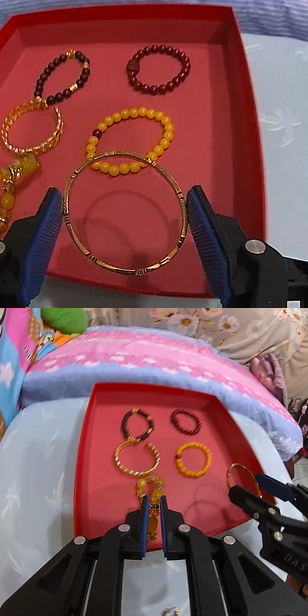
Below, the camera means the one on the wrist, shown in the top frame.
depth from camera for the red tray at (253, 147)
a. 15.9 cm
b. 24.5 cm
c. 10.3 cm
d. 6.7 cm
Answer: a
is the gold cuff at (33, 129) closer than 40 cm to the camera
a. No
b. Yes
Answer: b
How far back from the lens is the point at (230, 243)?
a. 28.4 cm
b. 52.0 cm
c. 8.4 cm
d. 15.5 cm
Answer: c
I want to know how far the point at (289, 83) is from the camera.
a. 13.7 cm
b. 23.5 cm
Answer: b
which is deeper the point at (6, 256) or the point at (178, 224)
a. the point at (6, 256)
b. the point at (178, 224)
Answer: b
What's the z-distance of the point at (100, 120) from the camera?
a. 22.5 cm
b. 10.8 cm
Answer: a
Say the depth of the point at (262, 113).
a. 10.4 cm
b. 2.3 cm
c. 21.9 cm
d. 4.9 cm
Answer: c
Are the camera and the point at (231, 144) separated by more than 10 cm?
a. No
b. Yes
Answer: b
